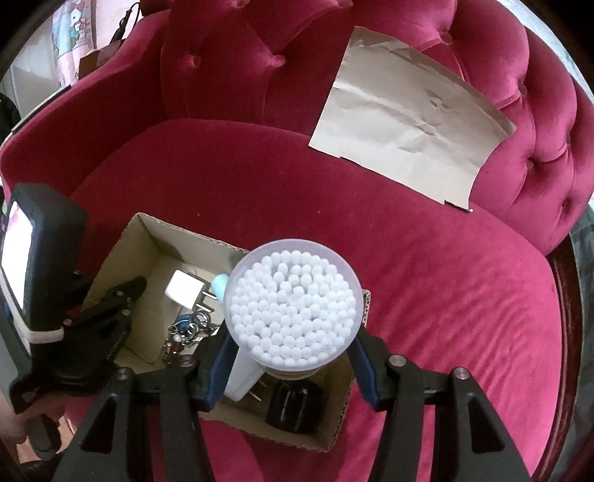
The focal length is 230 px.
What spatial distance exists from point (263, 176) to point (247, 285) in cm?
23.7

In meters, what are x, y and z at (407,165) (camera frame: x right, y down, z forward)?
(0.186, -0.151, 0.315)

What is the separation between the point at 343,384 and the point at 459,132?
399 millimetres

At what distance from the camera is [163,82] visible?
33.9 centimetres

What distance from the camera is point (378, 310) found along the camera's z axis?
0.709 feet

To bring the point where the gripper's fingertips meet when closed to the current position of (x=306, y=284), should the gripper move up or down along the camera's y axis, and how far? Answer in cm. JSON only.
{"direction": "up", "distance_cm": 2.6}

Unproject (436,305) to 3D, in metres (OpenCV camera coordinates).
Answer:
(0.166, 0.055, 0.222)

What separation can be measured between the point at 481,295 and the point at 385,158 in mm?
253

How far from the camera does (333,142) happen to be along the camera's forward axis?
0.325 metres

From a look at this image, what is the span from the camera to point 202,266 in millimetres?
210

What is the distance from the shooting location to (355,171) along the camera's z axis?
0.315 m

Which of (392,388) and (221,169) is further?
(221,169)

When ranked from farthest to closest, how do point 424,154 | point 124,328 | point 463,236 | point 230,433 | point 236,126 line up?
point 236,126 > point 424,154 > point 463,236 > point 230,433 > point 124,328

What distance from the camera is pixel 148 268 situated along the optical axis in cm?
20.6

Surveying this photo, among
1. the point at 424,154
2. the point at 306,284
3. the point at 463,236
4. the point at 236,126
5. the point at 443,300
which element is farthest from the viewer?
the point at 236,126

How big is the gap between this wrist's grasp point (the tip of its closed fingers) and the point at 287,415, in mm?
77

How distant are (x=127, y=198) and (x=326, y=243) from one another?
28.4 centimetres

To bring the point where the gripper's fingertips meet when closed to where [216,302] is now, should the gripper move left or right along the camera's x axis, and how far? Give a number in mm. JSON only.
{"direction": "left", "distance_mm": 72}

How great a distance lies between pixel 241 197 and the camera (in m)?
0.272

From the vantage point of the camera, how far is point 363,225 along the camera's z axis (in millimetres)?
266

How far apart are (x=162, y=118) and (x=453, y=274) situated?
0.650m

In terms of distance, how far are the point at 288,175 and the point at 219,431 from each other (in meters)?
0.308

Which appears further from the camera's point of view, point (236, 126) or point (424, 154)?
point (236, 126)

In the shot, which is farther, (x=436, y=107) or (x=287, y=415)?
(x=436, y=107)

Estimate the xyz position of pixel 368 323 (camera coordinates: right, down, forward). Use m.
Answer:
(0.075, 0.065, 0.209)

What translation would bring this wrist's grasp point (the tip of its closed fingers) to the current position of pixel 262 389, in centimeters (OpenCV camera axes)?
(-2.7, 7.6, 4.0)

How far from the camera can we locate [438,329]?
20.9 cm
